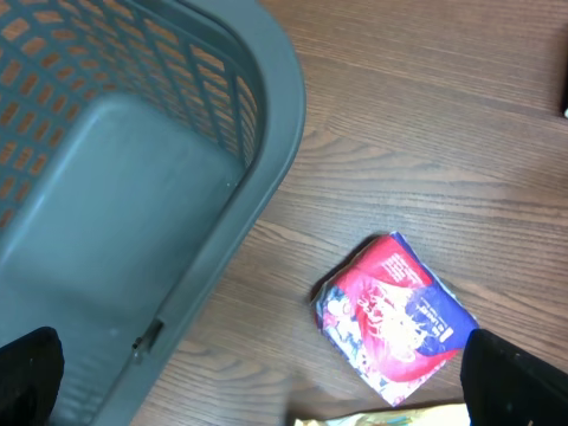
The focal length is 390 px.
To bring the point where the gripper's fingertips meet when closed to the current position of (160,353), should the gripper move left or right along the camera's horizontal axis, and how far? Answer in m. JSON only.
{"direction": "left", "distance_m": 0.050}

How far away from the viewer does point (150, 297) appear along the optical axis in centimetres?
43.1

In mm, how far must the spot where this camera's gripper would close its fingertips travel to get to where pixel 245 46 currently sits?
148

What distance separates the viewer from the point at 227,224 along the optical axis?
177 millimetres

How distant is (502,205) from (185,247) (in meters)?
0.366

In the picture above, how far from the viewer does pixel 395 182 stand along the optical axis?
0.460 meters

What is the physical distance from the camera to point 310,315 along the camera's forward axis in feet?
1.472

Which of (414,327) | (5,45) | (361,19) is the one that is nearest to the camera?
(5,45)

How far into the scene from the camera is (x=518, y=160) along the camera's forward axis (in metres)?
0.461

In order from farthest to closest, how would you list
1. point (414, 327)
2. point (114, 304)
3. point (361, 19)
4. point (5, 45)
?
point (361, 19)
point (114, 304)
point (414, 327)
point (5, 45)

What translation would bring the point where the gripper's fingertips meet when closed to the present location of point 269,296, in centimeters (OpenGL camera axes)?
(-1.0, -6.4, -35.7)

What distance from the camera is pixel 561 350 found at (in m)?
0.442

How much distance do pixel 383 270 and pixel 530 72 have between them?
0.300m

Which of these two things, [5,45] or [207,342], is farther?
[207,342]

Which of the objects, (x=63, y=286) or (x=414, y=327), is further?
(x=63, y=286)

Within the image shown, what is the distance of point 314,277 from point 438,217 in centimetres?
15.9

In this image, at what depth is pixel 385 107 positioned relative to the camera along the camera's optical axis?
0.469 m

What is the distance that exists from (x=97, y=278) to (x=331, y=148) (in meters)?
0.316

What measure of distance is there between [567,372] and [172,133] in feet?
1.690

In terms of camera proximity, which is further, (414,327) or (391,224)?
(391,224)

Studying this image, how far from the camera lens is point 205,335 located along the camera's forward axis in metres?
0.449

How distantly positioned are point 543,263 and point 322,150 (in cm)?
27.8

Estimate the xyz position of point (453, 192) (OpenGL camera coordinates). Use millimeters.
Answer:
(195, 24, -458)

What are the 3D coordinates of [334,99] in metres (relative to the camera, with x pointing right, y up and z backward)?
(0.060, 0.137, -0.471)

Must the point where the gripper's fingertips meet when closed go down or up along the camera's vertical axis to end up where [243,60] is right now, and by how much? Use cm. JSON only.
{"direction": "up", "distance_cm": 11.4}

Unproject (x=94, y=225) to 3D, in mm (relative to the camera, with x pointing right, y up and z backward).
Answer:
(-224, -15, -438)

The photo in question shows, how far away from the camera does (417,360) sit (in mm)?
383
